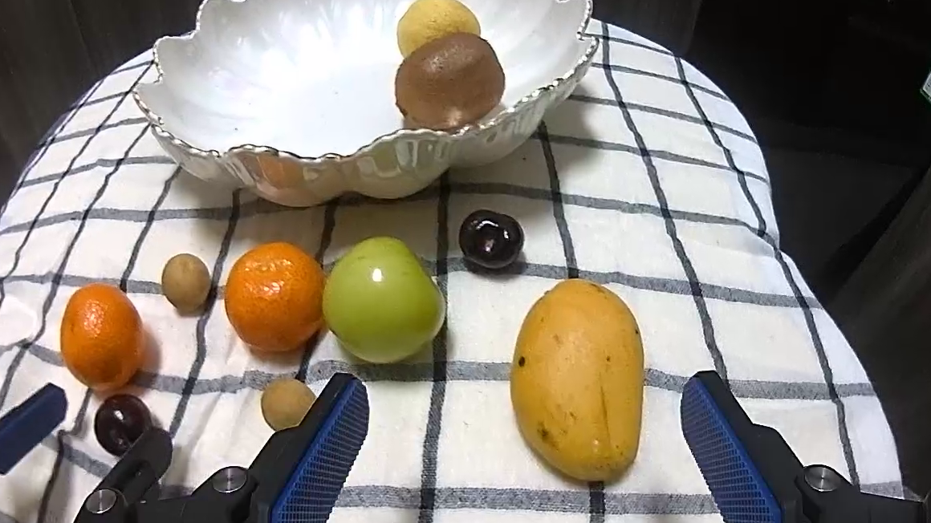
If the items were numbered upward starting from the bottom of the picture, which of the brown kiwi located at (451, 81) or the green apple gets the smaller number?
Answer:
the green apple
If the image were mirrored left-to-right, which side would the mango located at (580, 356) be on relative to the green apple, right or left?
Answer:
left
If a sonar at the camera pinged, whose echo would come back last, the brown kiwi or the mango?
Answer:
the brown kiwi
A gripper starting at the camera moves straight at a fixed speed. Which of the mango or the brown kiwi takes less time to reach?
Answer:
the mango
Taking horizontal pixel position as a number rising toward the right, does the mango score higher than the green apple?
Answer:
yes
